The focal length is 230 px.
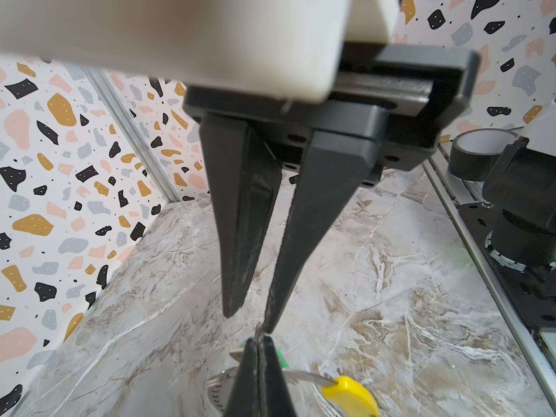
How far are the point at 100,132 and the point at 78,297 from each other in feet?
1.284

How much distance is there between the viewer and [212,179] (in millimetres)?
87

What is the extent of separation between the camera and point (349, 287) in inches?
14.49

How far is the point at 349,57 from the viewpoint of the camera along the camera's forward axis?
0.076 m

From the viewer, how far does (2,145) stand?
1.301 feet

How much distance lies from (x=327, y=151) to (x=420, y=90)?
32 millimetres

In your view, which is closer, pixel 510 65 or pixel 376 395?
pixel 376 395

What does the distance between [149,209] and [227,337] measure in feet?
1.707

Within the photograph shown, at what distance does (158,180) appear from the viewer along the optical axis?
742mm

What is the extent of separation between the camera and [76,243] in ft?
1.623

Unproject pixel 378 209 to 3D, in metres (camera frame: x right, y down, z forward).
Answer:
(0.194, 0.004, 0.478)

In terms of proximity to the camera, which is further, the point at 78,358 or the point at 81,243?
the point at 81,243

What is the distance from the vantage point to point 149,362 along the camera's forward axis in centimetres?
34.8

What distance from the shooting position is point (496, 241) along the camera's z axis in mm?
338

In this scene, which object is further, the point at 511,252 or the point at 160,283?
the point at 160,283

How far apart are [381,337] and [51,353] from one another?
61.8cm

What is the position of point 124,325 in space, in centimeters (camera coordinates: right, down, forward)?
(-29.7, 21.1, 41.4)
